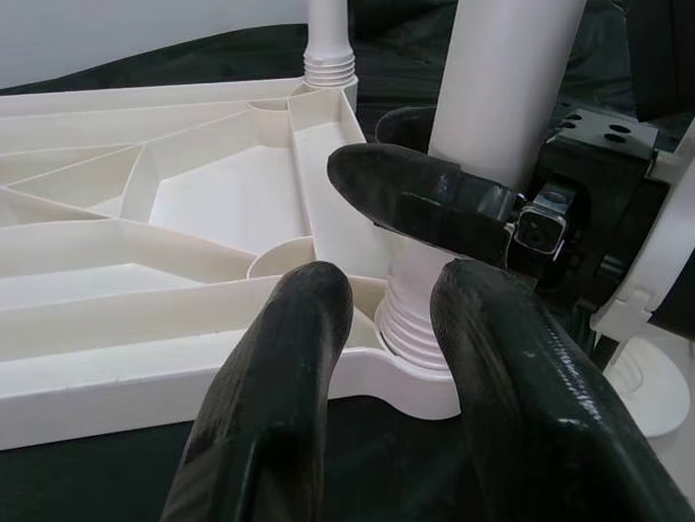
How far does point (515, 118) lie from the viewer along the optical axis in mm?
135

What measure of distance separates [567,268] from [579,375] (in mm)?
75

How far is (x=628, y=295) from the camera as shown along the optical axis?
0.122m

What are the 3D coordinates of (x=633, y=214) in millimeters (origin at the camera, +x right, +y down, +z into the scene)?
(75, -12, 118)

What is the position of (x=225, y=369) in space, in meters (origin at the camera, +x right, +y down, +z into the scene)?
(-0.018, 0.016, 0.068)

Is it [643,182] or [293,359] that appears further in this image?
[643,182]

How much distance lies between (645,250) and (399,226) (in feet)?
0.214

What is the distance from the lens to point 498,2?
12.2cm

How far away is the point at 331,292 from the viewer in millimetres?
86

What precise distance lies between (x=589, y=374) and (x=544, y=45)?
0.334ft

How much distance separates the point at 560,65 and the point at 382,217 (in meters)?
0.068

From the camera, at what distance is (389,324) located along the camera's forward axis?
0.624 ft

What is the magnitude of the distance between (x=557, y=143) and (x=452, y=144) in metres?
0.032

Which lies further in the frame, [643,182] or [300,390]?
[643,182]

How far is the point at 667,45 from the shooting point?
10.2 cm

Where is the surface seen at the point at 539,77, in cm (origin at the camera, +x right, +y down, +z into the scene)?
(5.5, -5.3, 13.0)

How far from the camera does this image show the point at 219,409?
59 millimetres

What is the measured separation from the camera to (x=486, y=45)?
129mm

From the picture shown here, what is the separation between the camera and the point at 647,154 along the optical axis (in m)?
0.117

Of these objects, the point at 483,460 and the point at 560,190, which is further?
the point at 560,190

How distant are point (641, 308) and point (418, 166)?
0.072 meters
